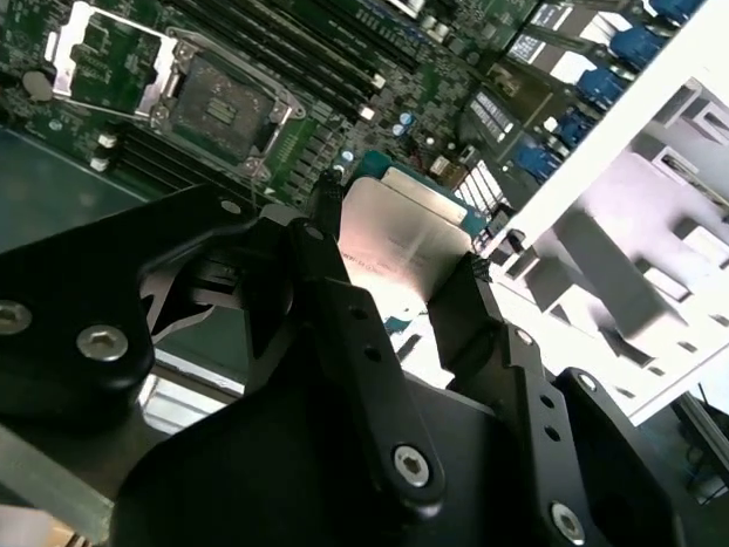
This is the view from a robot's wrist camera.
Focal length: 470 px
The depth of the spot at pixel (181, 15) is 29.4 centimetres.
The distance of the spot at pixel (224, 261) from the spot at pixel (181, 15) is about 26.7 centimetres.
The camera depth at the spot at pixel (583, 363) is 48.4 centimetres.
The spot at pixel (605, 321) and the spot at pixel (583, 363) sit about 6.1 centimetres from each other.
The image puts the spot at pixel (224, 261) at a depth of 10.1 centimetres.
